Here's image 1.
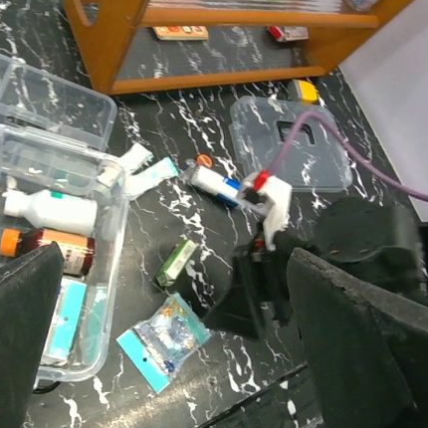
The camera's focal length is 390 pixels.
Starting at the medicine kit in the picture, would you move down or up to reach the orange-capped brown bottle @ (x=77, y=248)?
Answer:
down
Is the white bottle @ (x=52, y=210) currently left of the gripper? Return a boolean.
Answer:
true
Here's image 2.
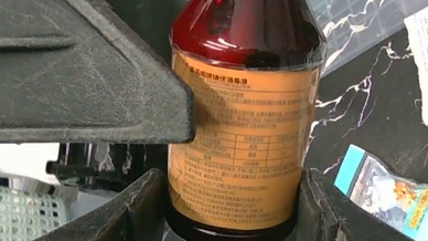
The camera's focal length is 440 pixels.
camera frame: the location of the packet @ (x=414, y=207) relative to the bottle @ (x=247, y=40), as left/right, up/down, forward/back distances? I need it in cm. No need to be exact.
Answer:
right 10 centimetres, down 7 centimetres and forward 17 centimetres
